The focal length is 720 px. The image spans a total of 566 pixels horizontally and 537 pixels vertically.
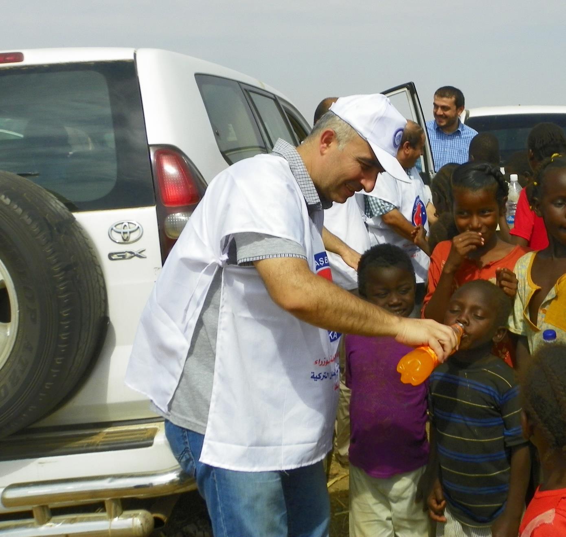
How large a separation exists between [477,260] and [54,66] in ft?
6.62

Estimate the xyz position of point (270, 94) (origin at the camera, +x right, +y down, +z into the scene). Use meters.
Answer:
(-0.08, -1.19, 4.88)

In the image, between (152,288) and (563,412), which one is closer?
(563,412)

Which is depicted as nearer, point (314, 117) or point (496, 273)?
point (496, 273)

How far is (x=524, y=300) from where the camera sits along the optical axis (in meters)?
2.88

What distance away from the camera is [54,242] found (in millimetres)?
2646

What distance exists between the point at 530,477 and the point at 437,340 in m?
1.04

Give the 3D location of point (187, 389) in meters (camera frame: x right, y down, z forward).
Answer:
(-0.30, 0.38, 2.24)

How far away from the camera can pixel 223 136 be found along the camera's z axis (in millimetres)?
3348

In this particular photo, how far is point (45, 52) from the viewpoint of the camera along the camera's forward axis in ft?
10.2

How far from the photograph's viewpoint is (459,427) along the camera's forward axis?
268cm

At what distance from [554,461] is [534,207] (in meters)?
1.37

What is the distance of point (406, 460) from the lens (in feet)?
9.49

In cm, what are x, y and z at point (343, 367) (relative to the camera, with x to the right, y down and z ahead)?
(37, 61, 438)

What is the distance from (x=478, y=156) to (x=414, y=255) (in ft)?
5.52

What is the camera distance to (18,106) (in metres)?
3.06

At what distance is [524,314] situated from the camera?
286cm

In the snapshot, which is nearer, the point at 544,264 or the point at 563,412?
the point at 563,412

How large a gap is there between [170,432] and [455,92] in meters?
5.12

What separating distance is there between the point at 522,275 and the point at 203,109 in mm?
1545

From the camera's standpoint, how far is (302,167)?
2.19m

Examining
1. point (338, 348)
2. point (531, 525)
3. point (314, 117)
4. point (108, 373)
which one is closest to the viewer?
point (531, 525)

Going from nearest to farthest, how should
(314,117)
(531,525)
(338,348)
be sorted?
(531,525)
(338,348)
(314,117)
